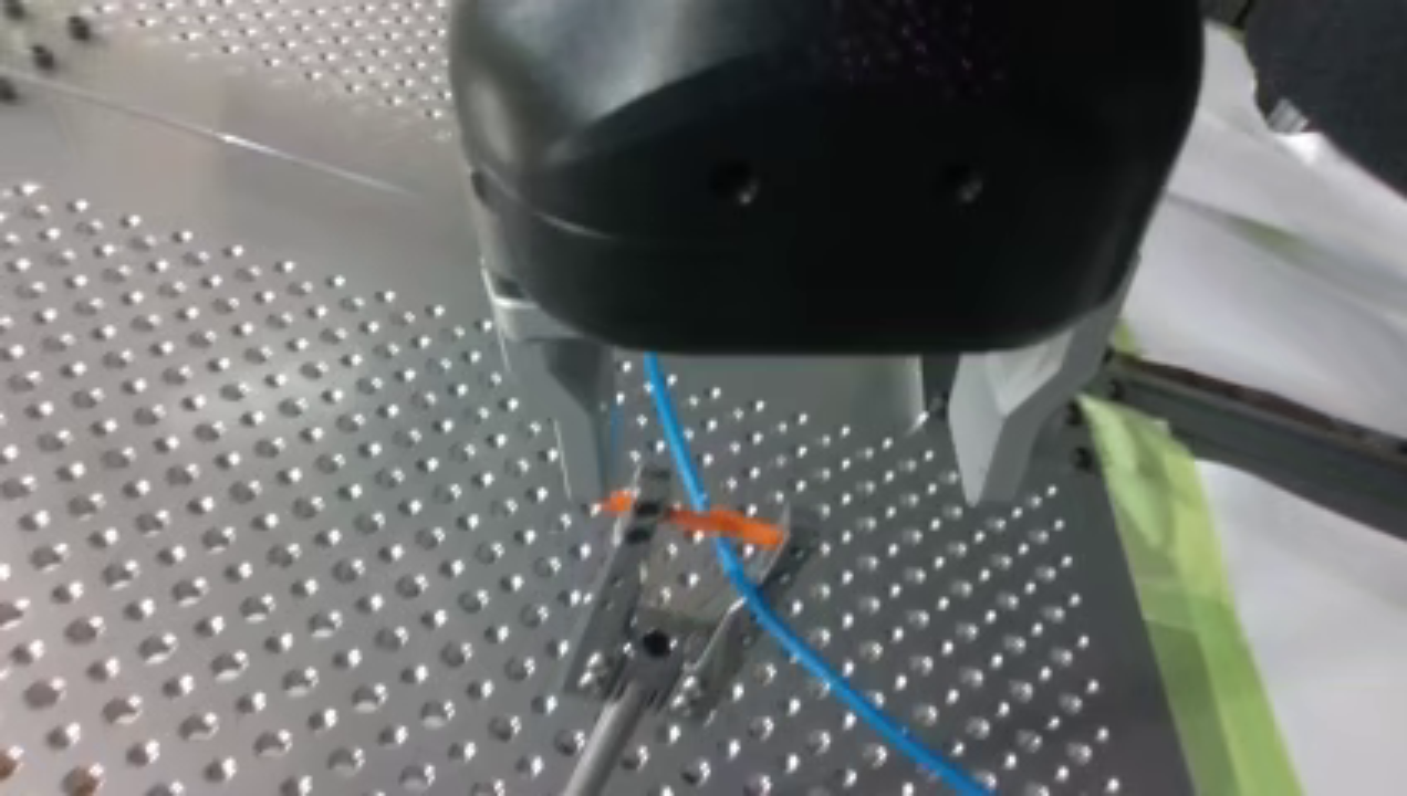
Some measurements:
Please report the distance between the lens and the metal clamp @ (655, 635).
~19.7 cm.

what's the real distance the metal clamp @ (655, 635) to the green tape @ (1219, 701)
~30.0 cm.

